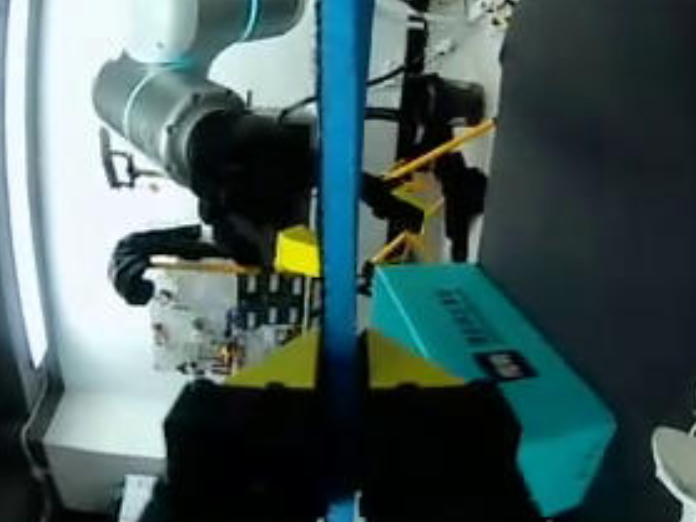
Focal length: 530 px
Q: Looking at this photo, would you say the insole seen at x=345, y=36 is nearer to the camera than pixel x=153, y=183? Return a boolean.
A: True
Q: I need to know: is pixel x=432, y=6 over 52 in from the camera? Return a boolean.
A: True
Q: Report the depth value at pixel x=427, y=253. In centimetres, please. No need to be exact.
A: 299 cm
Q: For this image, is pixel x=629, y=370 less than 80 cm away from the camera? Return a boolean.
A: True
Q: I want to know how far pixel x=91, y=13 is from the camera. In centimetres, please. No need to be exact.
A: 259 cm
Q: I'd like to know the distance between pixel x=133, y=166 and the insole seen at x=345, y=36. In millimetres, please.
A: 2523 mm
